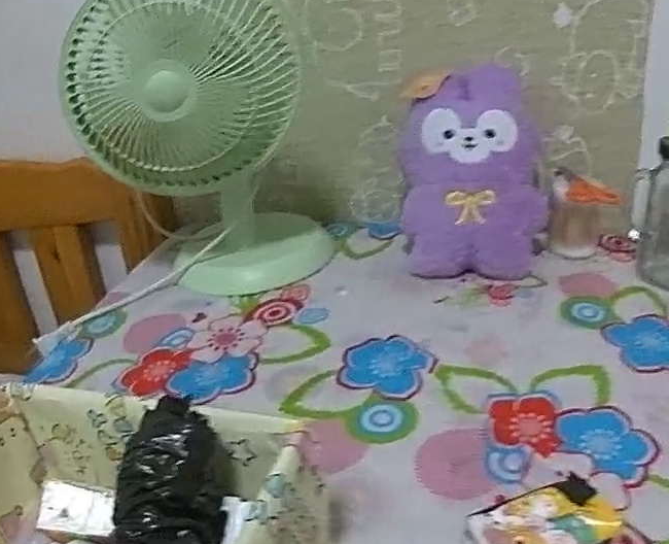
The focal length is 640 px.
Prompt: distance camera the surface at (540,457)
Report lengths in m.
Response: approx. 0.361 m

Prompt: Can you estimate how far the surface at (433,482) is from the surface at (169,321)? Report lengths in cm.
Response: approx. 31.4 cm

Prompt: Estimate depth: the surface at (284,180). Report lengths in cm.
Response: approx. 75.2 cm

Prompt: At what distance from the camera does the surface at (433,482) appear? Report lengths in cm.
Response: approx. 35.9 cm

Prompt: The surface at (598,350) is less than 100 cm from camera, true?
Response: yes

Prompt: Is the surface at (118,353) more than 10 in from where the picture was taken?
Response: yes

